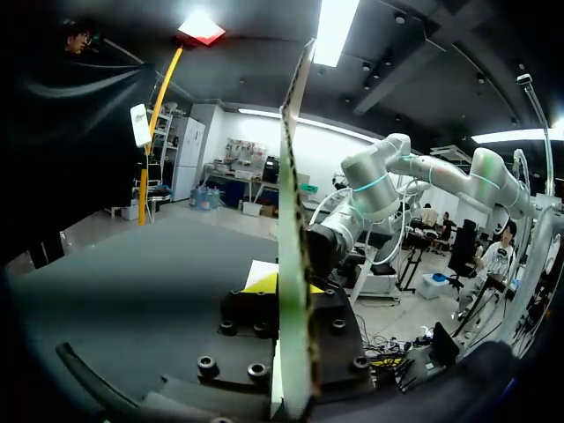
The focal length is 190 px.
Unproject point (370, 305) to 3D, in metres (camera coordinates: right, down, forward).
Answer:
(0.859, 0.973, 1.509)

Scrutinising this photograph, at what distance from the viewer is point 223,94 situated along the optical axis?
4.298 m

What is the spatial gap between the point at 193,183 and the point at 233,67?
2.997 meters

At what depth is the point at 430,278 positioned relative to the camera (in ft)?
5.744

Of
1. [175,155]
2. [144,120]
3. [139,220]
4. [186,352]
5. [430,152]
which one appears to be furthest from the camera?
[430,152]

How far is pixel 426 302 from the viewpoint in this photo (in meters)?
1.539

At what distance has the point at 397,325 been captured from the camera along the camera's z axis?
1189 mm

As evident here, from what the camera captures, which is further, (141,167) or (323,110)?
(323,110)

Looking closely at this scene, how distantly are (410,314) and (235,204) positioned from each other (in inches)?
165.41

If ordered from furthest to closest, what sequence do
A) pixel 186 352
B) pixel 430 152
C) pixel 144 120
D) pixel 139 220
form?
pixel 430 152 > pixel 139 220 > pixel 144 120 > pixel 186 352

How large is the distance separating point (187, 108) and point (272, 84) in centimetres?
251.3

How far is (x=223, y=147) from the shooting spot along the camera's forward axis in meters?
4.843

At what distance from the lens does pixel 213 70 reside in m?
3.254

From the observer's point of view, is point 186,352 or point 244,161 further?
point 244,161

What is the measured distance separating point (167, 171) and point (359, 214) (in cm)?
416.5

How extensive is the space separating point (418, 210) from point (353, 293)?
0.976 meters

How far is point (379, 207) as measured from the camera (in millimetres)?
400

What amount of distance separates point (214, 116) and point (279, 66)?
7.229 ft

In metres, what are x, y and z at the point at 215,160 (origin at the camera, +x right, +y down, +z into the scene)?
(-1.882, -1.278, 4.806)

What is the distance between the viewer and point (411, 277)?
5.623 feet

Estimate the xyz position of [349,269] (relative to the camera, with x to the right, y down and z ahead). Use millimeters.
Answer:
(734, 694, 1904)

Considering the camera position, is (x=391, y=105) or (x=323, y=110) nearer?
(x=391, y=105)

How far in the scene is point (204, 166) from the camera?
4.468 metres
